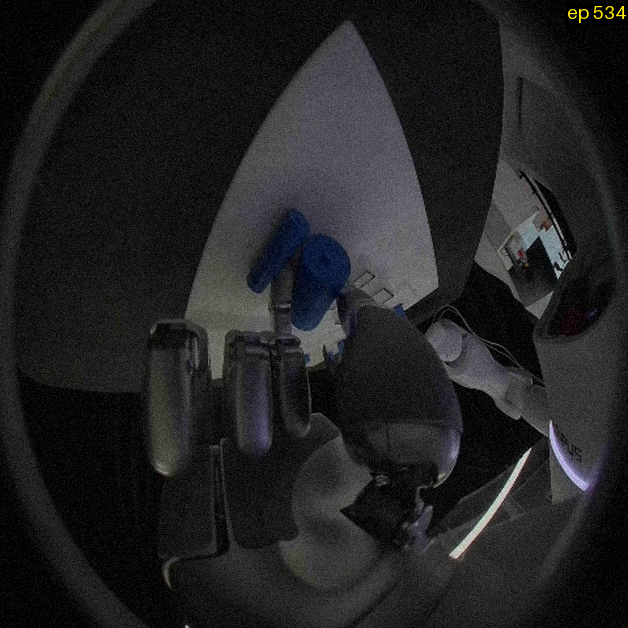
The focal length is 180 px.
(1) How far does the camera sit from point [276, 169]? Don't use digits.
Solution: Three inches.
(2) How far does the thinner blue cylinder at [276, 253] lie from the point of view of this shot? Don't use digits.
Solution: Four inches.
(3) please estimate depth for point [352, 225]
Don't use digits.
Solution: Five inches.
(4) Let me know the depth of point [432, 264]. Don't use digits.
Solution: Eight inches.
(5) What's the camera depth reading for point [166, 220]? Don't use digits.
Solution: Three inches.
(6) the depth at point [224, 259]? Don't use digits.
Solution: Four inches.
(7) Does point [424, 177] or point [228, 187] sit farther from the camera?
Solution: Point [424, 177].
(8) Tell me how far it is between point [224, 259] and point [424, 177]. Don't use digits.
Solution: Six inches.
